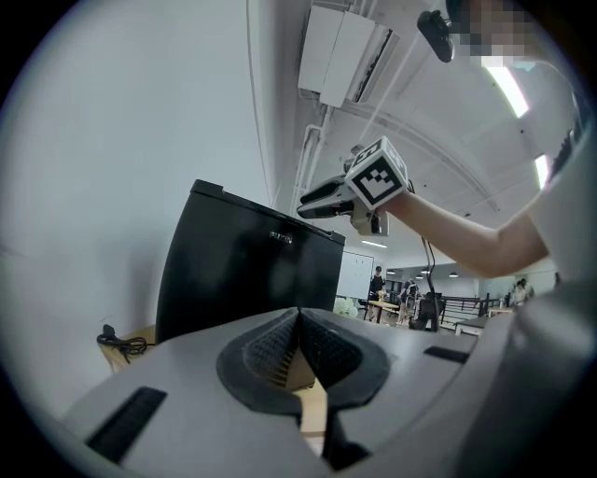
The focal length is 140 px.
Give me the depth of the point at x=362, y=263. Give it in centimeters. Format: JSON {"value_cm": 284.3}
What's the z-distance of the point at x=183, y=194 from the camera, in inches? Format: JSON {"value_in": 18.9}
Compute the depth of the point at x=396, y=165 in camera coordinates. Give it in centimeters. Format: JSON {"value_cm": 15.0}
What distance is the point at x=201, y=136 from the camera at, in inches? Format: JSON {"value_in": 18.1}
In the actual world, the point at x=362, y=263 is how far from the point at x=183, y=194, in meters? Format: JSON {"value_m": 3.092}
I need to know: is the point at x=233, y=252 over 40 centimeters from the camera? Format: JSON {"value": false}
